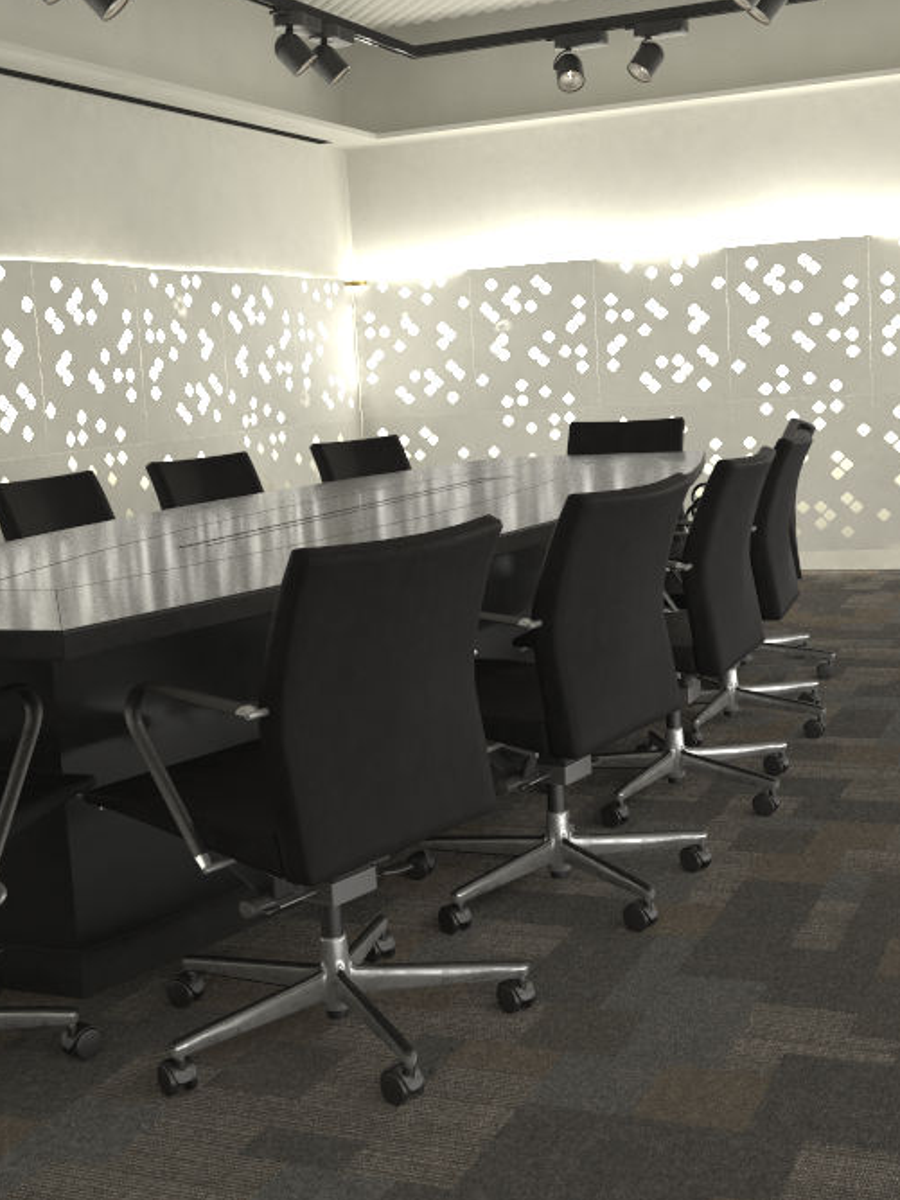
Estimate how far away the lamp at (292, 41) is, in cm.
486.5
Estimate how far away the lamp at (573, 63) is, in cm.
540.8
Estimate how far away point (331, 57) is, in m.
5.004
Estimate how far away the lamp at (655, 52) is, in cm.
530.2
